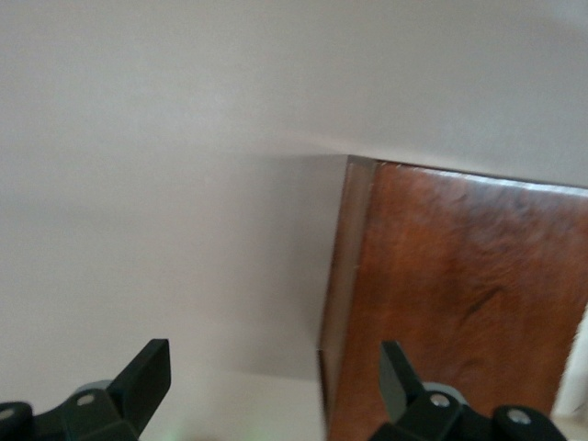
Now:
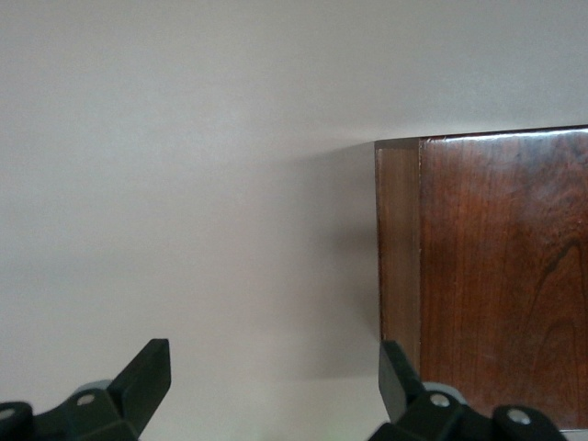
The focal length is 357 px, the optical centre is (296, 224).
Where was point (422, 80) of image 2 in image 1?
[404, 106]
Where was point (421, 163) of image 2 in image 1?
[372, 184]
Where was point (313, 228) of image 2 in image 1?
[274, 226]
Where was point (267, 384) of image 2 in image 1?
[200, 368]
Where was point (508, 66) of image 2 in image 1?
[487, 111]
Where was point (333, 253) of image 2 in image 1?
[289, 254]
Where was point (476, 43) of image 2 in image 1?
[462, 82]
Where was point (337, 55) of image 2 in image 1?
[328, 64]
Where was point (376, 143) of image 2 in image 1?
[349, 157]
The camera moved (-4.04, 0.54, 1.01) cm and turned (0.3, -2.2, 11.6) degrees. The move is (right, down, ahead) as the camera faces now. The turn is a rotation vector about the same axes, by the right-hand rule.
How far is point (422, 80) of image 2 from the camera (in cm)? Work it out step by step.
Match in image 1: (404, 106)
Lens distortion: small
Corrected for the turn = (404, 106) rotated by (-0.3, 2.2, -11.6) degrees = (393, 86)
Shift in x = 393 - 422 = -29 px
Pixels from centre = 393 - 296 = 97 px
Depth = (focal length * move right - pixels from centre * move ahead) / shift = (357 * (-4.04) - 97 * 1.01) / (-29) = (-1442.28 - 97.97) / (-29) = -1540.25 / (-29) = 53.1 cm
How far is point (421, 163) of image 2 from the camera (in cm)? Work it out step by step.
Match in image 1: (372, 184)
Lens distortion: small
Corrected for the turn = (372, 184) rotated by (-0.3, 2.2, -11.6) degrees = (377, 170)
Shift in x = 377 - 421 = -44 px
Pixels from centre = 377 - 296 = 81 px
Depth = (focal length * move right - pixels from centre * move ahead) / shift = (357 * (-4.04) - 81 * 1.01) / (-44) = (-1442.28 - 81.81) / (-44) = -1524.09 / (-44) = 34.6 cm
